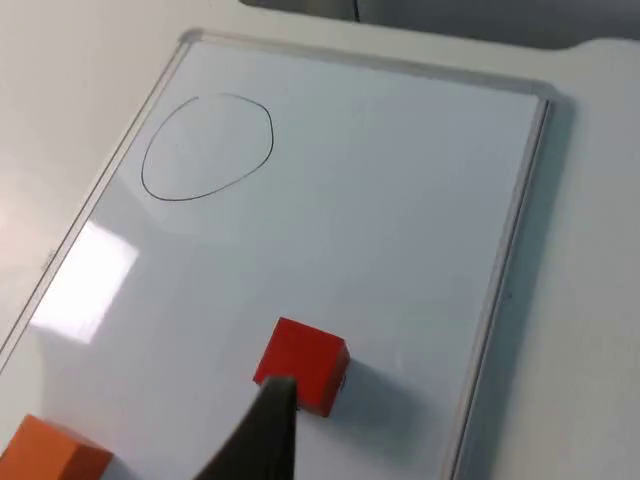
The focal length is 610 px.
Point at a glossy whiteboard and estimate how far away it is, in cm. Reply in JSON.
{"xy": [336, 194], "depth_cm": 53.0}
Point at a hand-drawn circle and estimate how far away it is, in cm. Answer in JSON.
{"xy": [214, 140], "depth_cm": 58.4}
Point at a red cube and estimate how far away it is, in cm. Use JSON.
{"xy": [303, 352], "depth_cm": 41.7}
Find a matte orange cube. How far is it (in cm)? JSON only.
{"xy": [43, 452], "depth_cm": 42.8}
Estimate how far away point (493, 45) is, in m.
0.574
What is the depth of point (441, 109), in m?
0.550
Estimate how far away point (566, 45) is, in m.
0.644
